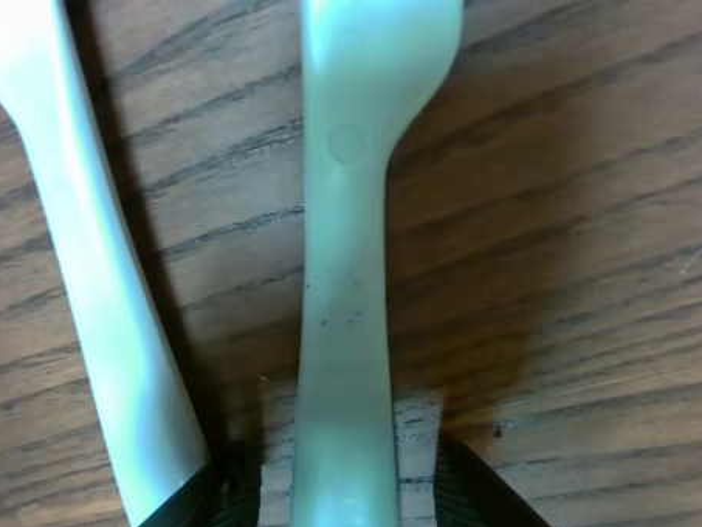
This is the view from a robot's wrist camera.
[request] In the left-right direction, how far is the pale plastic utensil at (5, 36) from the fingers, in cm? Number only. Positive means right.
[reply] -5.0
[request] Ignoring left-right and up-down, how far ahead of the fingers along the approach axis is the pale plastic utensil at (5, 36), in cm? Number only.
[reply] 1.1
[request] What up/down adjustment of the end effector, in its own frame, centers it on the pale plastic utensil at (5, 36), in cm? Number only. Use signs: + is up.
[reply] 7.3
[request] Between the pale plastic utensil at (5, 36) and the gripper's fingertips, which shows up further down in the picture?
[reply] the gripper's fingertips
